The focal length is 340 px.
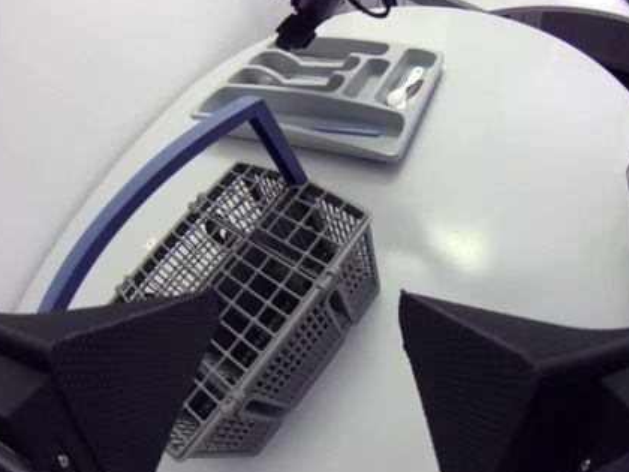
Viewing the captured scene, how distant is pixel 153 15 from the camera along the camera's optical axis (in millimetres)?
575

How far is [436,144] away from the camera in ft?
1.38

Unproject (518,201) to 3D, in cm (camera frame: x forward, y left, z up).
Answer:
(34.0, -23.6, 3.6)

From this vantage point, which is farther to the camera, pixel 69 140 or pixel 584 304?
pixel 69 140

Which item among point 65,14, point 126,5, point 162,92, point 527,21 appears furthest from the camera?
point 527,21

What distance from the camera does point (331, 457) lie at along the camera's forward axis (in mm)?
250

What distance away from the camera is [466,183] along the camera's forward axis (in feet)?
1.23

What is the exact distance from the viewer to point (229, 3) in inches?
29.54

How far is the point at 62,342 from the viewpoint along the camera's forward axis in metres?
0.04

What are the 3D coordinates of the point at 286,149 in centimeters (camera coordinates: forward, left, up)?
(23.7, 2.0, 6.2)

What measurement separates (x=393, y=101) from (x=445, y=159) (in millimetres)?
140

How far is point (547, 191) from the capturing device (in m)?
0.34

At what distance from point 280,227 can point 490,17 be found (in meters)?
0.78

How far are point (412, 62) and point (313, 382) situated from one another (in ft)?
1.74

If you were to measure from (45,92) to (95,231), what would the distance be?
0.54m

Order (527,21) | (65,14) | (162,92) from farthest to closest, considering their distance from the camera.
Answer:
(527,21) → (162,92) → (65,14)

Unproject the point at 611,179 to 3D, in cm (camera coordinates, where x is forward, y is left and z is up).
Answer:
(31.5, -39.2, 6.6)

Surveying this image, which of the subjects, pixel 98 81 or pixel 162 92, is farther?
pixel 162 92

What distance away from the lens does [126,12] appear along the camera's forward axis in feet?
1.69

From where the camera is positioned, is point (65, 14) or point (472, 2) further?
point (472, 2)

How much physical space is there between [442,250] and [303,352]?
18.4 centimetres

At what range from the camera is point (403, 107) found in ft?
1.53

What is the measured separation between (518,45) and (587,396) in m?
0.74
